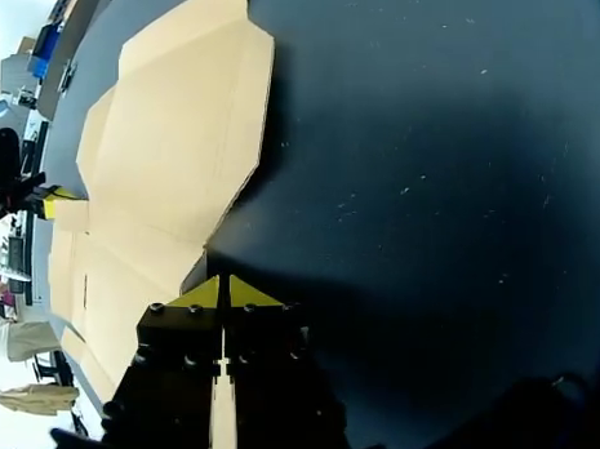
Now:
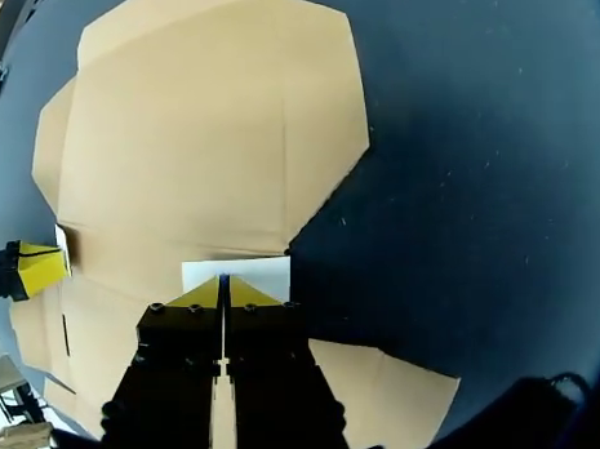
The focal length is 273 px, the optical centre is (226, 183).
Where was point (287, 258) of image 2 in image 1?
[204, 251]
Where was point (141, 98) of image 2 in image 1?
[148, 110]
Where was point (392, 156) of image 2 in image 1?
[296, 175]
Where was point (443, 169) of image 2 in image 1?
[345, 193]
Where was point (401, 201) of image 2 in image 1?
[297, 219]
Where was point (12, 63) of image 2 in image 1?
[79, 61]
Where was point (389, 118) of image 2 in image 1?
[302, 135]
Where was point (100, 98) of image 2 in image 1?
[127, 106]
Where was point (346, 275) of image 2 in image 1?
[244, 275]
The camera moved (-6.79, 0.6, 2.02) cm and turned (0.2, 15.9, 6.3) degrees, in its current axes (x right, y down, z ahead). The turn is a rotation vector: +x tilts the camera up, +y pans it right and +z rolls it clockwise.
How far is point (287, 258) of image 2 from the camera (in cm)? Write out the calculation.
Match in image 1: (204, 251)
Lens distortion: small
With the camera's turn undone = (204, 251) rotated by (-0.2, -15.9, -6.3) degrees = (132, 263)
Shift in x = 132 − 287 = -155 px
Pixels from centre = 132 − 226 = -94 px
Depth = (focal length × move right − pixels from centre × move ahead) ÷ shift = (273 × (-6.79) − (-94) × 2.02) ÷ (-155) = (-1853.67 − (-189.88)) ÷ (-155) = -1663.79 ÷ (-155) = 10.7 cm
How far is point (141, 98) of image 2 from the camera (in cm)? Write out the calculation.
Match in image 1: (148, 110)
Lens distortion: too large to triangulate
Depth ≈ 15.9 cm
